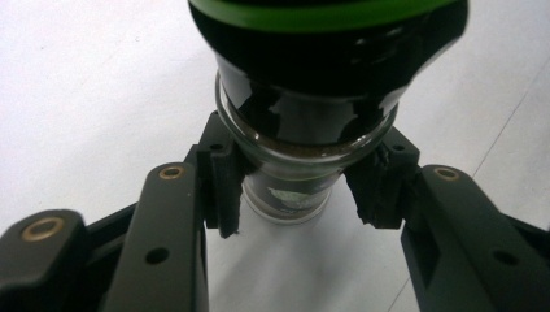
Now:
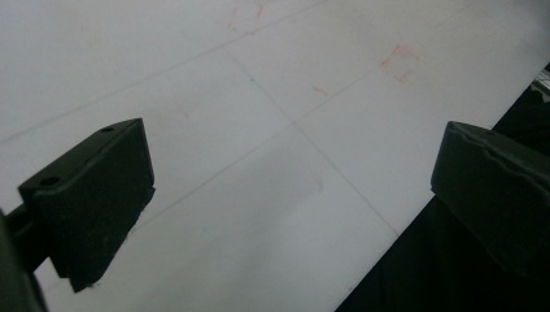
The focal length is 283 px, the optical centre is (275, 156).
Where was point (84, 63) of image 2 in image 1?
out of view
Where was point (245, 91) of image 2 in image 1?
out of view
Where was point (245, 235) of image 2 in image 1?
out of view
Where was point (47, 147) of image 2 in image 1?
out of view
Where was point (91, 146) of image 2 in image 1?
on the gripper
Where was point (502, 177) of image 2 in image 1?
on the gripper
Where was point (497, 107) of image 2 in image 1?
out of view
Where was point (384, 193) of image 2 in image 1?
out of view
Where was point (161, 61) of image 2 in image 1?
out of view
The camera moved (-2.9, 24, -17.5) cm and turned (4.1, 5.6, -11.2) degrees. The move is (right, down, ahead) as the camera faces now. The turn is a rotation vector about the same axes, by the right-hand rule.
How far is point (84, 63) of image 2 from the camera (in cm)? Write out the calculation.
Match in image 1: out of view, so can't triangulate
Depth by eye ≈ 20.3 cm
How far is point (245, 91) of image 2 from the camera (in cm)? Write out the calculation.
Match in image 1: out of view, so can't triangulate
Depth by eye ≈ 21.9 cm
